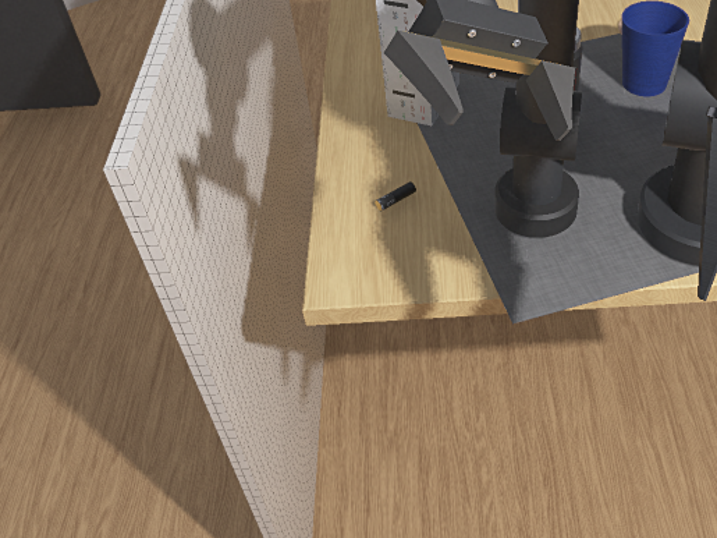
Is the battery at 396,195 less than 200 centimetres away from where the picture was taken? (yes/no)
yes
Between the cup at 649,49 and point 354,35, which is at greater depth?
point 354,35
How far does point 475,364 lie from the point of view of this shot in centimetres?
174.9
depth from camera for point 632,36
Answer in centimetres.
97.6
